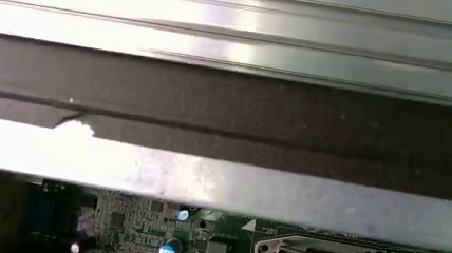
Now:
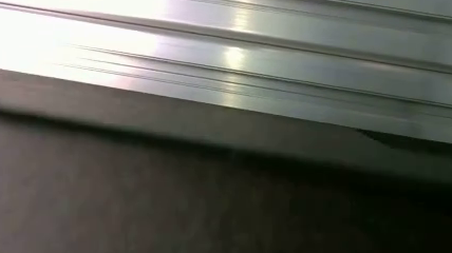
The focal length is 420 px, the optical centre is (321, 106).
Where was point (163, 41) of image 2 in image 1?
[218, 43]
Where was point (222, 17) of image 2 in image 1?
[270, 23]
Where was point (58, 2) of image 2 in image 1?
[129, 10]
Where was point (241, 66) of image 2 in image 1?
[285, 66]
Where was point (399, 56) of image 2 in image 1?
[422, 57]
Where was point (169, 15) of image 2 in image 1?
[225, 21]
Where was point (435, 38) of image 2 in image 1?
out of view
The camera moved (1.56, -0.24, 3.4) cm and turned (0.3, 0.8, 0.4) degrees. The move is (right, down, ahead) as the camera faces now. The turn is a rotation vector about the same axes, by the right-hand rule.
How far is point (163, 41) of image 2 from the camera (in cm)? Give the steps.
Same point in image 1: (218, 43)
Lens distortion: small
With the camera's turn undone = (218, 43) rotated by (-0.3, -0.8, -0.4) degrees = (211, 46)
Parallax in x = 211 - 163 = 48 px
Pixels from centre = 211 - 321 = -110 px
Depth = (focal length * move right - pixels from centre * move ahead) / parallax = (420 * 1.56 - (-110) * 3.4) / 48 = (655.2 - (-374)) / 48 = 1029.2 / 48 = 21.4 cm
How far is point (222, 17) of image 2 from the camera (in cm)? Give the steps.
Same point in image 1: (270, 23)
Lens distortion: small
With the camera's turn undone = (270, 23) rotated by (-0.3, -0.8, -0.4) degrees = (264, 26)
Parallax in x = 264 - 222 = 42 px
Pixels from centre = 264 - 321 = -57 px
Depth = (focal length * move right - pixels from centre * move ahead) / parallax = (420 * 1.56 - (-57) * 3.4) / 42 = (655.2 - (-193.8)) / 42 = 849 / 42 = 20.2 cm
